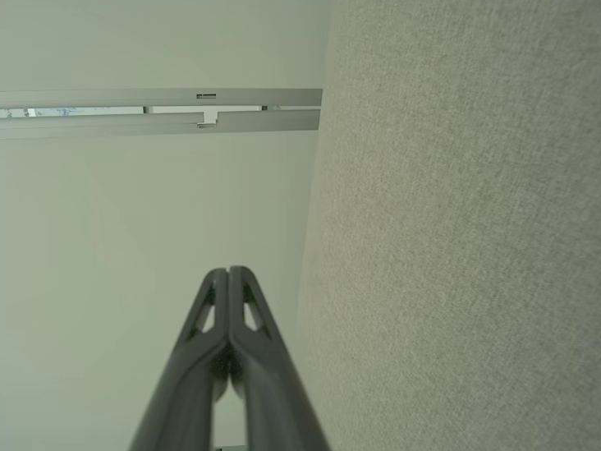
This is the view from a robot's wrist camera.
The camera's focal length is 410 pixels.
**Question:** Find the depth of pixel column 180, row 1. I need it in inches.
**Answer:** 26 in.

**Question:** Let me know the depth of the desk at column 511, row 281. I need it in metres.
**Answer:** 0.20 m.

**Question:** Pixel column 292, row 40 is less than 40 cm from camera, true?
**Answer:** No.

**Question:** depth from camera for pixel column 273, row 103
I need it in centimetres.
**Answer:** 77 cm.

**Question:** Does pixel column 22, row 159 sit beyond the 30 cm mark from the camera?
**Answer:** Yes.

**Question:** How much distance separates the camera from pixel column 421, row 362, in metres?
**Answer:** 0.26 m.

